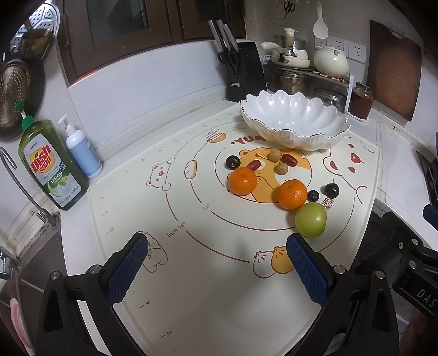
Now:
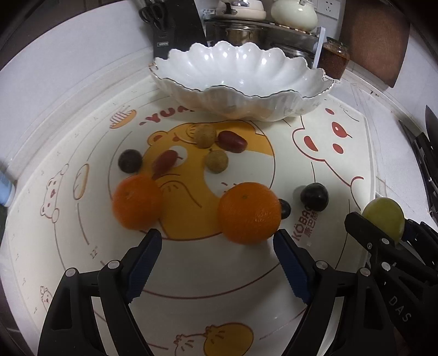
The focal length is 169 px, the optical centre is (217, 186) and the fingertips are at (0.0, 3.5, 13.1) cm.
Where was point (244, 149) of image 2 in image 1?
[295, 165]
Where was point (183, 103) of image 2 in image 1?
[262, 136]
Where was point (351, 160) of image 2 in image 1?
[360, 176]
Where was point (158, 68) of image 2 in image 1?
[244, 109]
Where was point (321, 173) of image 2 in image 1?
[338, 181]
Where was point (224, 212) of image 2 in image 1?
[281, 191]
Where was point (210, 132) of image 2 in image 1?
[279, 153]
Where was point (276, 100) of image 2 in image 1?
[313, 139]
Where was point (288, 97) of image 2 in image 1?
[319, 137]
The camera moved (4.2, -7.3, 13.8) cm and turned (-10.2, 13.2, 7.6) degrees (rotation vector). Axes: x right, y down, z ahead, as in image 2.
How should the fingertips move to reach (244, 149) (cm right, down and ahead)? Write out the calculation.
Same point in image 1: (295, 165)
Lens distortion: too large to triangulate
Depth ~ 17.8 cm
Right of the camera ~ 3.0 cm
Down from the camera ~ -4.0 cm
From the fingertips = (right, down, depth) - fingertips = (3.0, -4.0, 17.8) - (0.0, 3.5, 13.1) = (3.0, -7.5, 4.7) cm
Would the fingertips close on that exact spot? no
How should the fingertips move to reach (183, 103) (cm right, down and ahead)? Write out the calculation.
Same point in image 1: (262, 136)
Lens distortion: too large to triangulate
Depth ~ 17.9 cm
Right of the camera ~ -4.0 cm
Down from the camera ~ -9.7 cm
From the fingertips = (right, down, depth) - fingertips = (-4.0, -9.7, 17.9) - (0.0, 3.5, 13.1) = (-4.0, -13.2, 4.8) cm
Would the fingertips close on that exact spot? no
